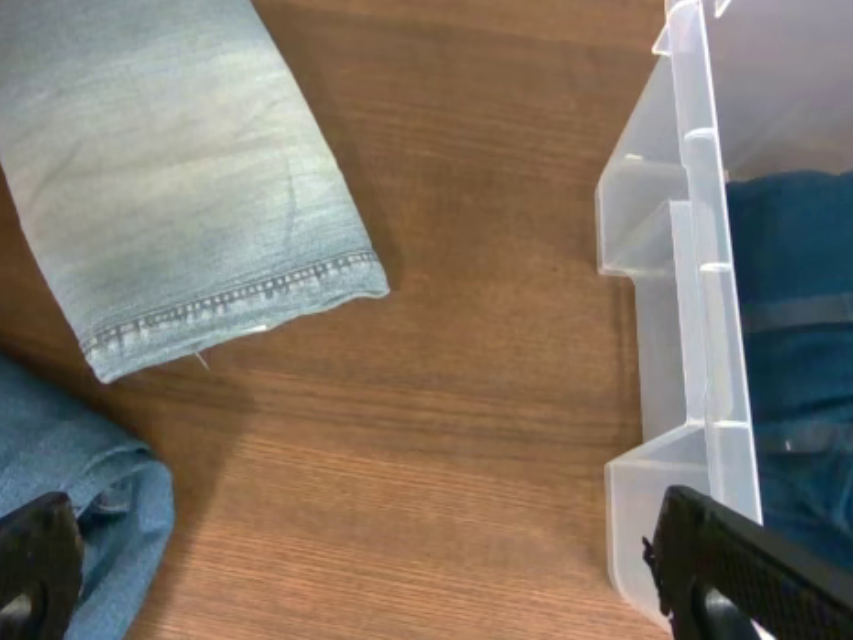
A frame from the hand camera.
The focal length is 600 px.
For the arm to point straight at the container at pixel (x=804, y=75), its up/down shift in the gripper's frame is 2.0 inches up.
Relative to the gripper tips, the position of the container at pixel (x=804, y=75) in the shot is higher.
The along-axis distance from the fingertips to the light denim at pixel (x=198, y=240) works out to 8.2 inches.
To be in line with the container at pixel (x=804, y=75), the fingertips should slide 8.0 inches to the right.
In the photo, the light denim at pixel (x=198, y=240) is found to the left of the gripper.
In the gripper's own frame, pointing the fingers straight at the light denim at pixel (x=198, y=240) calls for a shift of 3.4 inches to the left and 1.0 inches down.
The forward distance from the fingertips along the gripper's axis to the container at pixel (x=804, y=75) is 9.0 inches.
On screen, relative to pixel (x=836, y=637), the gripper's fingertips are higher.
